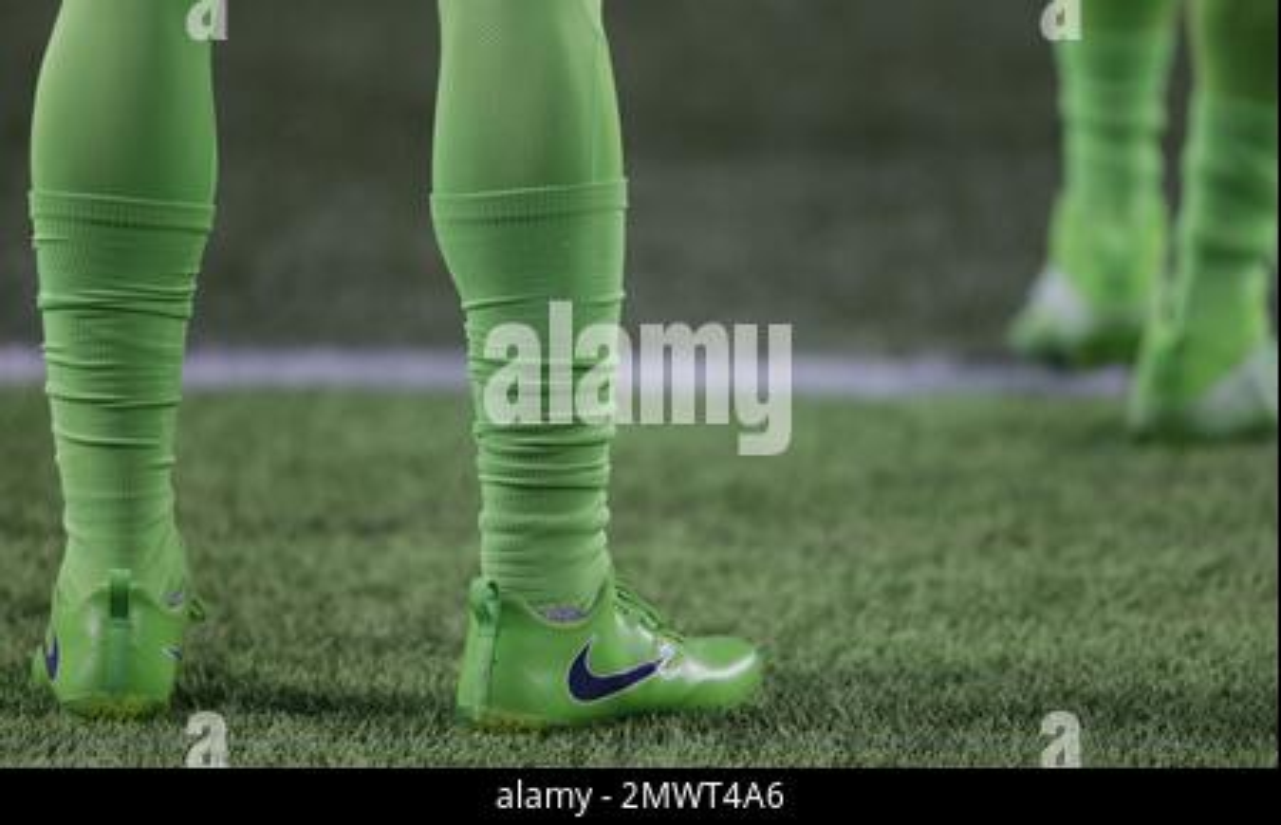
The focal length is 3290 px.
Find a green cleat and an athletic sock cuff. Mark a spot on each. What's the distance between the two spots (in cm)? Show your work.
Green cleat: at (593, 664), depth ~ 288.3 cm
Athletic sock cuff: at (530, 203), depth ~ 280.1 cm
Difference in the image plane ~ 40.2 cm
Depth difference = 288.3 - 280.1 = 8.2 cm
Distance = sqrt(difference in the image plane**2 + depth difference**2) = sqrt(40.2**2 + 8.2**2) = 41.0 cm
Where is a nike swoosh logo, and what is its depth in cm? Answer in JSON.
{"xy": [604, 681], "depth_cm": 289.5}
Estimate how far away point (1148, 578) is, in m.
3.57
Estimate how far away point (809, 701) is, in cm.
302.6
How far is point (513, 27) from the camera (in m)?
2.79
